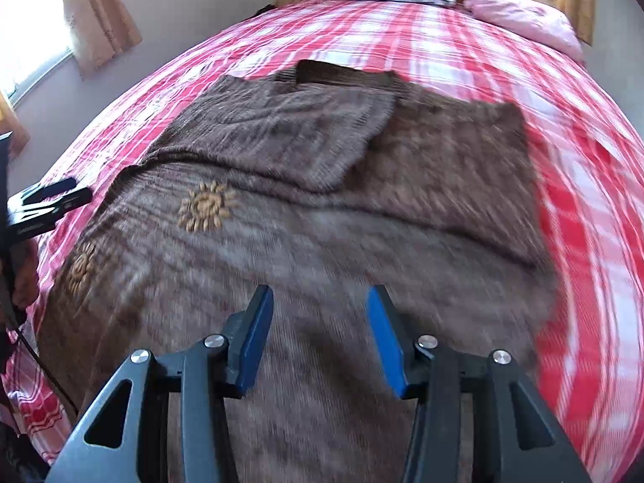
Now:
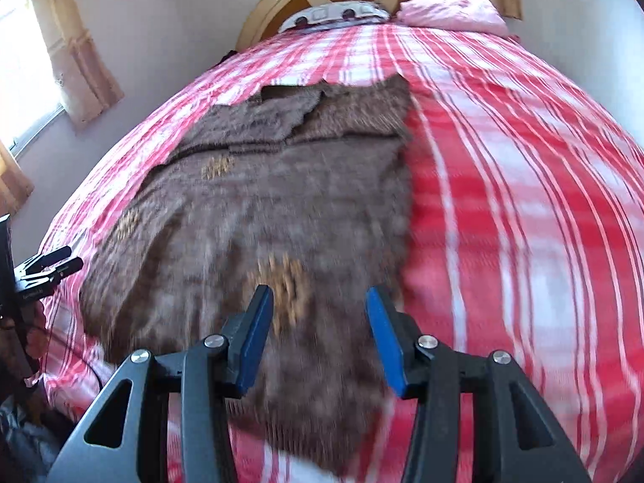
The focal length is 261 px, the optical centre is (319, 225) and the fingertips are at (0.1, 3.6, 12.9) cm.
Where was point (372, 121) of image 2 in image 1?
[490, 204]
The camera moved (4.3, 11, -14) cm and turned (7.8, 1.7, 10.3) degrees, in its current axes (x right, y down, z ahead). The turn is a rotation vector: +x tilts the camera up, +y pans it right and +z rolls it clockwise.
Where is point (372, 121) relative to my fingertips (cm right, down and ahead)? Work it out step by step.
In image 1: (490, 204)
Lens distortion: too large to triangulate
Depth ≈ 29.3 cm
Right of the camera ≈ 6.5 cm
Down from the camera ≈ -12.5 cm
From the fingertips = (right, down, depth) − fingertips = (6.5, -12.5, 29.3) − (0.1, 3.6, 12.9) = (6.4, -16.1, 16.4) cm
Between the fingers? no
